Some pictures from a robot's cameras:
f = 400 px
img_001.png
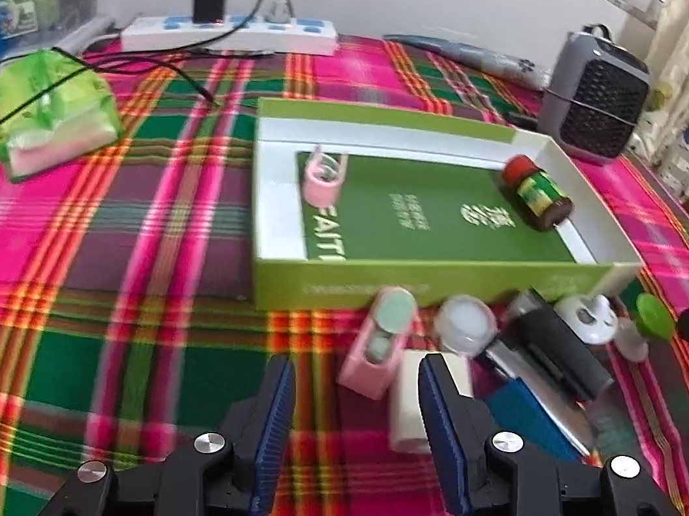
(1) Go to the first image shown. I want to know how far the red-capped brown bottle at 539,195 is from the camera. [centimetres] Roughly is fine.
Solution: 25 cm
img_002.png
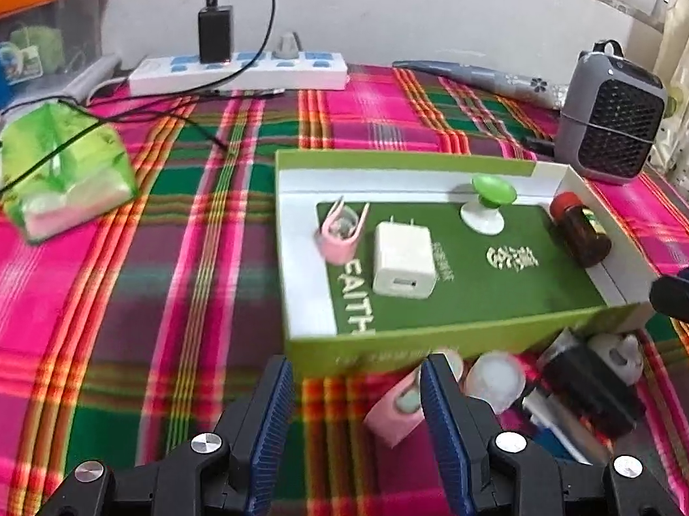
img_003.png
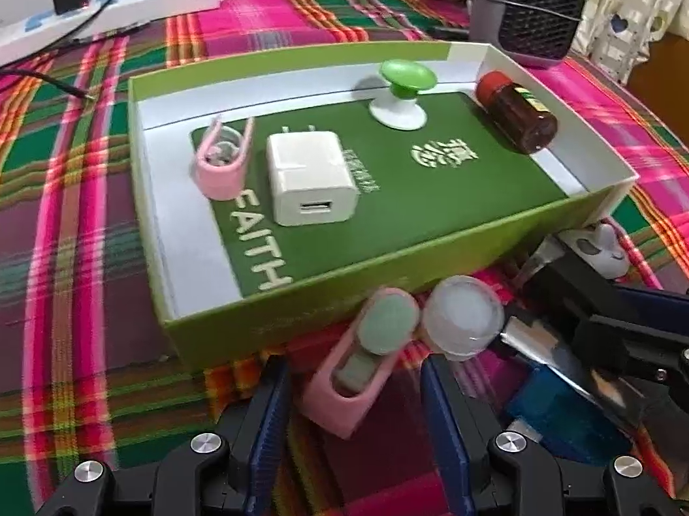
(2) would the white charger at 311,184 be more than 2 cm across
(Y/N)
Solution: Y
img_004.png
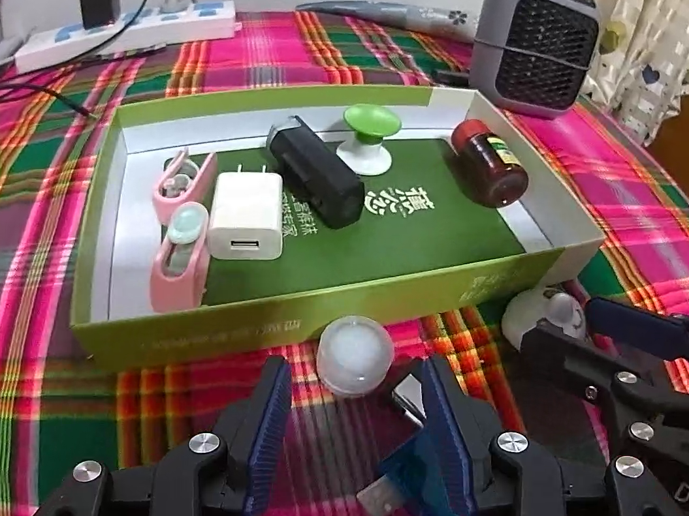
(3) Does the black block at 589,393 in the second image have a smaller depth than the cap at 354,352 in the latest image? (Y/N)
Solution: N
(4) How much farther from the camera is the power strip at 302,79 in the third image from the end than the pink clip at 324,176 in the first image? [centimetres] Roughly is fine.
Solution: 18 cm
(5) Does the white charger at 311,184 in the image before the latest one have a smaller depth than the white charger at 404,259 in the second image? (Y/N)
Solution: Y
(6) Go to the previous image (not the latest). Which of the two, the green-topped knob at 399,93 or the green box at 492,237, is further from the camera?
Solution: The green-topped knob
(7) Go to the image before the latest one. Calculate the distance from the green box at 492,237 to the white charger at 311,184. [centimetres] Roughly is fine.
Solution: 7 cm
